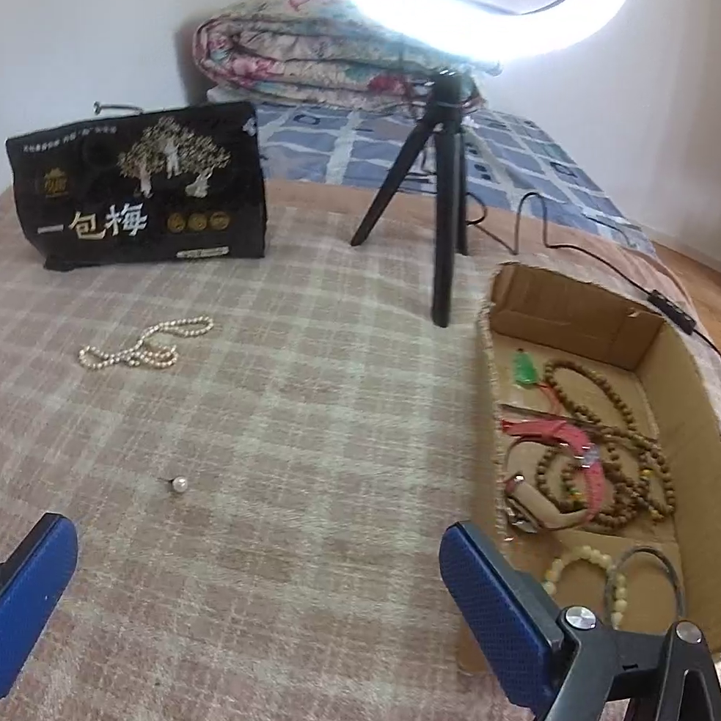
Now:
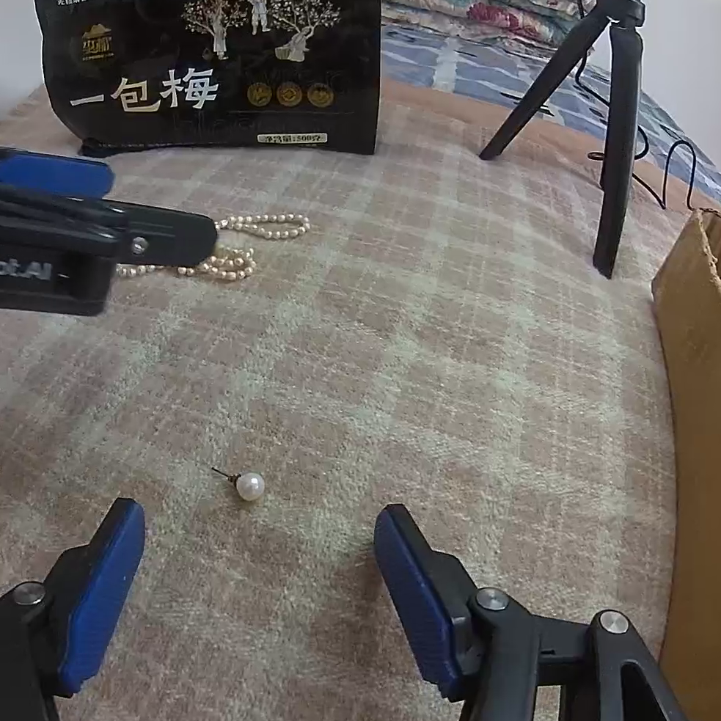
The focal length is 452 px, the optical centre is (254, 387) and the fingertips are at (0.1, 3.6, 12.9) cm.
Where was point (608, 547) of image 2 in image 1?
[411, 504]
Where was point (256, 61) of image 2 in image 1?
[172, 197]
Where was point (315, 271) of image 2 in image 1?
[216, 356]
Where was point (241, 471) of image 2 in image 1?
[175, 477]
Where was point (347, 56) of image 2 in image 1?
[237, 189]
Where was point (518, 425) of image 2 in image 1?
[344, 437]
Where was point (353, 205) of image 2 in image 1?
[243, 304]
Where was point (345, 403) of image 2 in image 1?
[232, 435]
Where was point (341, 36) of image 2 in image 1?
[231, 174]
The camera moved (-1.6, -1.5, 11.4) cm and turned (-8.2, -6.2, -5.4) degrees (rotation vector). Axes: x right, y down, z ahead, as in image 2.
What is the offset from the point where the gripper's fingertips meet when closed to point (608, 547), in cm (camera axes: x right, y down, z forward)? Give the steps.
Same point in image 1: (411, 504)
Lens distortion: too large to triangulate
Estimated depth ≈ 11.2 cm
Right of the camera ≈ 12.1 cm
Down from the camera ≈ 5.5 cm
Offset = (right, down, depth) − fingertips = (12.1, 5.5, 11.2) − (0.1, 3.6, 12.9) = (12.0, 1.9, -1.7) cm
If I closed now, would that point be between the fingertips? no
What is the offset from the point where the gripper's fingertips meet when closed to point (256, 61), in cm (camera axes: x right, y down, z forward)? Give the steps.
Same point in image 1: (172, 197)
Lens distortion: too large to triangulate
Estimated depth ≈ 23.3 cm
Right of the camera ≈ 0.1 cm
Down from the camera ≈ -20.8 cm
Offset = (right, down, depth) − fingertips = (0.1, -20.8, 23.3) − (0.1, 3.6, 12.9) = (0.0, -24.4, 10.4) cm
If I closed now, would that point be between the fingertips? no
